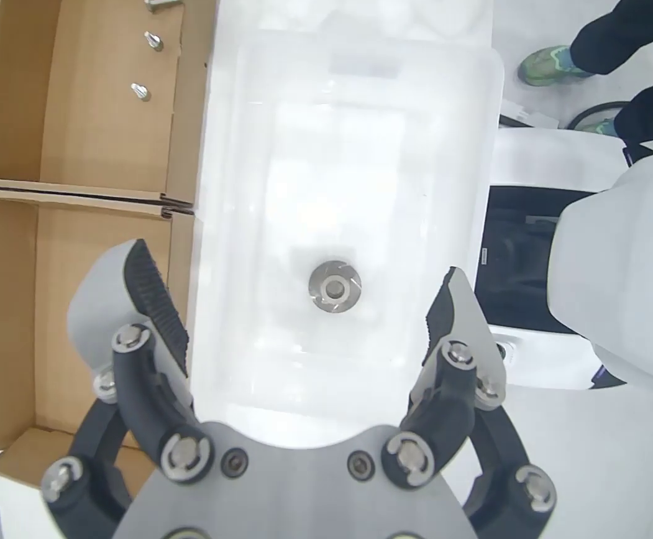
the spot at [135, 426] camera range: 2.5 inches
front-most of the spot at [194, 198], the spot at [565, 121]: the spot at [194, 198]
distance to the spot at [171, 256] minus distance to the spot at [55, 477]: 8.2 inches
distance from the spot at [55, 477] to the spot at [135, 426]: 0.8 inches
